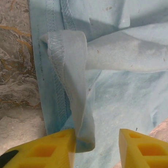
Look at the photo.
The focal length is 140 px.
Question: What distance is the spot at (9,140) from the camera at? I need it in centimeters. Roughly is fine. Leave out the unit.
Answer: 11

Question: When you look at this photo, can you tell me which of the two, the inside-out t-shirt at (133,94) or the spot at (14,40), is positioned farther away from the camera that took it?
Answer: inside-out t-shirt at (133,94)

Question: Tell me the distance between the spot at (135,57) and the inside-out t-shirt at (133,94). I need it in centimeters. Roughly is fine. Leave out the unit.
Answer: 4

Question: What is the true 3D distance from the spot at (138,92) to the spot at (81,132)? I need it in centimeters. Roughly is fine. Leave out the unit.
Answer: 10

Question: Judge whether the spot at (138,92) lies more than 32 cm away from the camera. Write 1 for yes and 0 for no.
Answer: 0

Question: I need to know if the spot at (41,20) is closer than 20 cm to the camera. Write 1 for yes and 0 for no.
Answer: 1

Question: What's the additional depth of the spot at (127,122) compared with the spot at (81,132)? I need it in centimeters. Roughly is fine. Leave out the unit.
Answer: 7

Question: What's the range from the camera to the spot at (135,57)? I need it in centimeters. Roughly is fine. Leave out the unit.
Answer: 13

